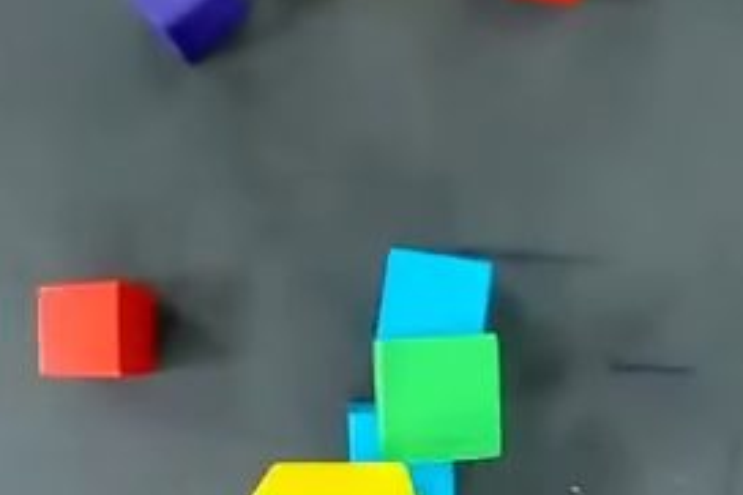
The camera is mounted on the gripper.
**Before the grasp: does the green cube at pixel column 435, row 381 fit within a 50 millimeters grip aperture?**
Yes

